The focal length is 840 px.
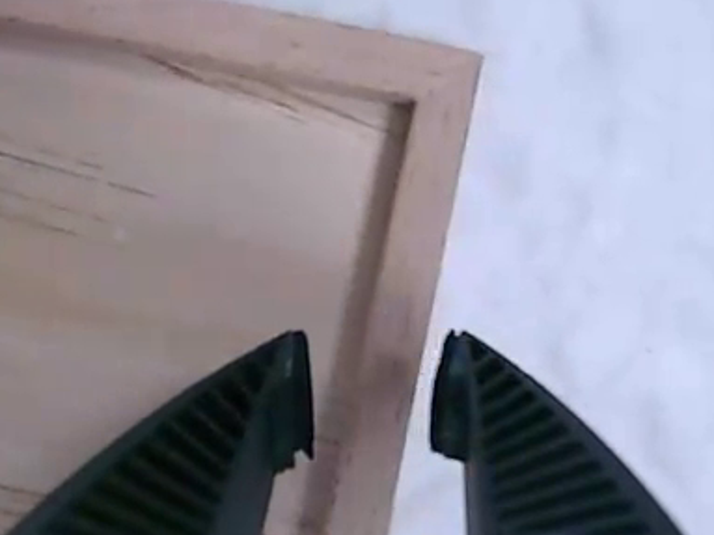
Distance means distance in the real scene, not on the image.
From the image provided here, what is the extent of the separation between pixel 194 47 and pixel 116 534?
0.08m

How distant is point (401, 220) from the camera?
137mm

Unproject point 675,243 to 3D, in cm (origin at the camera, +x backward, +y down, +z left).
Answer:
(-14.4, -0.4, -5.5)

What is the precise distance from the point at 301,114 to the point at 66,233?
1.70 inches

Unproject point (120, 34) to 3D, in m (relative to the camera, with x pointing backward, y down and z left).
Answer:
(-0.135, -0.037, 0.038)

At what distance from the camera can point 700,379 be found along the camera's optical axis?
0.475ft

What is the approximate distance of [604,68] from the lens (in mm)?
142

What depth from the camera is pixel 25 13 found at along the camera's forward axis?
0.437ft

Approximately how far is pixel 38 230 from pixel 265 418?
5.4 centimetres

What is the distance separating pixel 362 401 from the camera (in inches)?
5.46

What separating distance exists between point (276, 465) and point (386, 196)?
0.05 m

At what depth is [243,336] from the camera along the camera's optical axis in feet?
0.46

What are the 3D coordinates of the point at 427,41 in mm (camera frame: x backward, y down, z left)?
(-136, -37, -12)

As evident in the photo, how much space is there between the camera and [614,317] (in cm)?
14.4

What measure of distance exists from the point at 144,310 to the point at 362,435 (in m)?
0.04

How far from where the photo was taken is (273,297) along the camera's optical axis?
0.460 ft

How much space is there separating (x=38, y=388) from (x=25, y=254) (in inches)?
0.87

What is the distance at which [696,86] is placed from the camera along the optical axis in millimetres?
143
